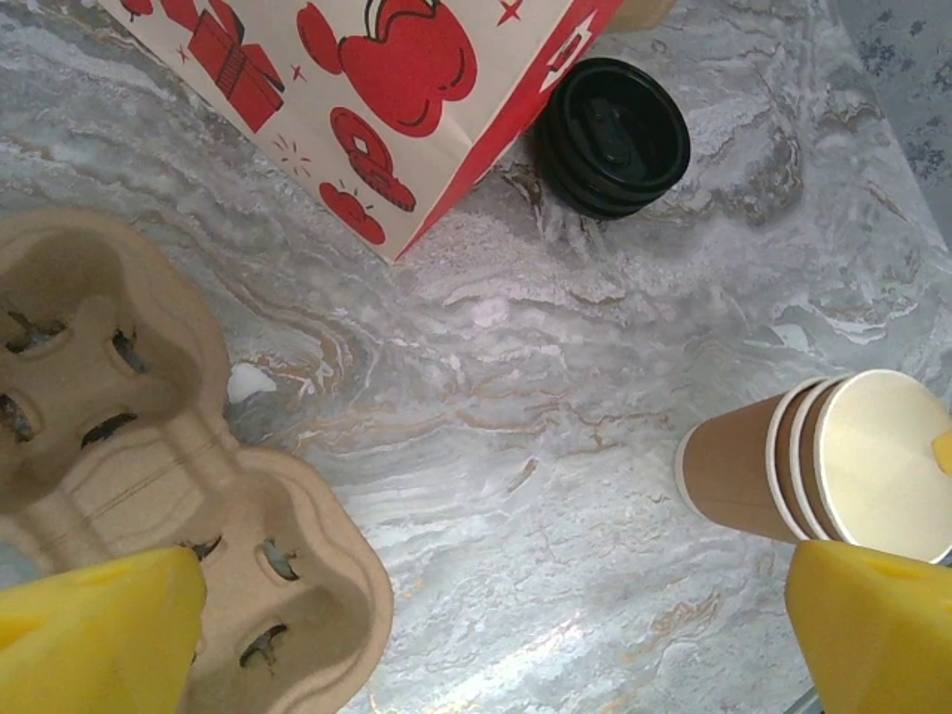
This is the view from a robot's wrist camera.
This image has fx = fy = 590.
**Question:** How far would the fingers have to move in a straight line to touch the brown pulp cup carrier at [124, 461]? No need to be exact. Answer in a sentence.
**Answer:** The brown pulp cup carrier at [124, 461] sits 17 centimeters from the gripper's fingertips.

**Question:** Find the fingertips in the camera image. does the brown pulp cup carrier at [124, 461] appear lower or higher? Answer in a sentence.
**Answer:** In the camera image, the brown pulp cup carrier at [124, 461] appears higher than the fingertips.

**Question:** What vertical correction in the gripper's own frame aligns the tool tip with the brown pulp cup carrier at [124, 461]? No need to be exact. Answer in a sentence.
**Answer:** For the arm to point straight at the brown pulp cup carrier at [124, 461], its up/down shift in the gripper's own frame is 5 centimeters down.

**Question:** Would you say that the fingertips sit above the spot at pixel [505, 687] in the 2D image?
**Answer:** Yes.

